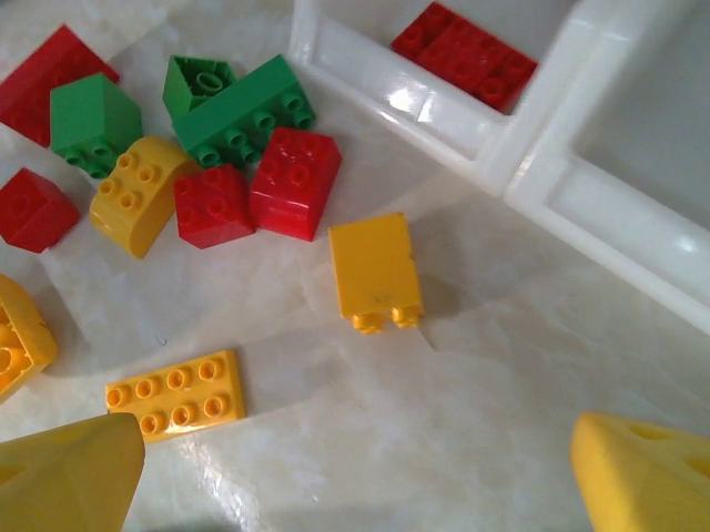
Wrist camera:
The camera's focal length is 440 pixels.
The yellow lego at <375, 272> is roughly 0.031 m across.
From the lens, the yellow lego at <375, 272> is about 0.172 m away.
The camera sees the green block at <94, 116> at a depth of 0.221 m.
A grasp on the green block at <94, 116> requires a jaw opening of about 0.051 m.
